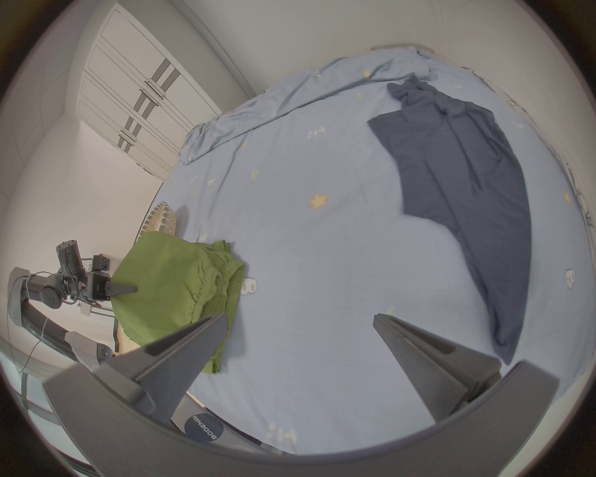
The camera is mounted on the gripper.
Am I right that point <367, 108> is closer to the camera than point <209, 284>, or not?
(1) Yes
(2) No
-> 2
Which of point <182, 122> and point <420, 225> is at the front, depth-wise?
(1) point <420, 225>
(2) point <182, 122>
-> 1
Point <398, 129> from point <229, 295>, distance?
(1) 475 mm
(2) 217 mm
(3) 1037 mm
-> 1
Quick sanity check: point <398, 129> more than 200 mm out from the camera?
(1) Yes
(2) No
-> 1
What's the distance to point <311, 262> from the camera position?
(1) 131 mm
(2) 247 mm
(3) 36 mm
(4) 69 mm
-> 2
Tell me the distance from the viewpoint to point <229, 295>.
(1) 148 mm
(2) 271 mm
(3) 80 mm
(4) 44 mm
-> 2
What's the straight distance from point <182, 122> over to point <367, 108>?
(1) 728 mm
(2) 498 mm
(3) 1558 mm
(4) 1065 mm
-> 3
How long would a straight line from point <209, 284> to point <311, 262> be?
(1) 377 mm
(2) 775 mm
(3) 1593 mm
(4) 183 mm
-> 4
